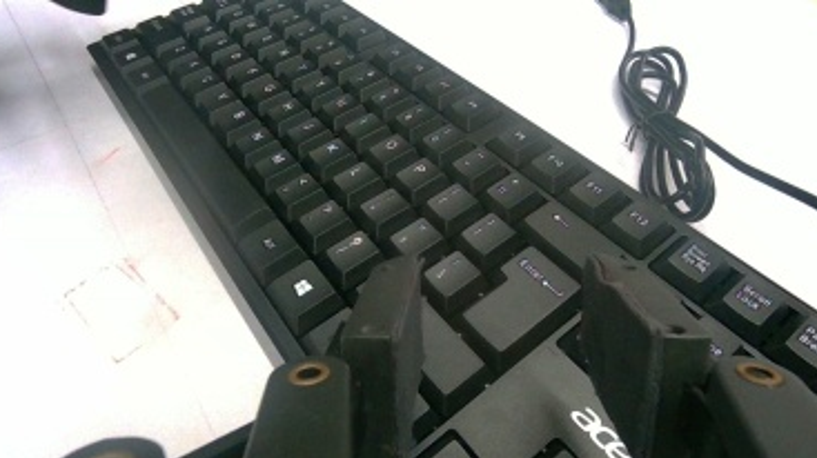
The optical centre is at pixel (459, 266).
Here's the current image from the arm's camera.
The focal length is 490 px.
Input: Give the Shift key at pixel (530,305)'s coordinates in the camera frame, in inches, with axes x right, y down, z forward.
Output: 0.8, 0.5, 5.6
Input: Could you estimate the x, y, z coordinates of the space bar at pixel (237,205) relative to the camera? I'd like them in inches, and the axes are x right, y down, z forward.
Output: -3.2, -0.9, 6.9
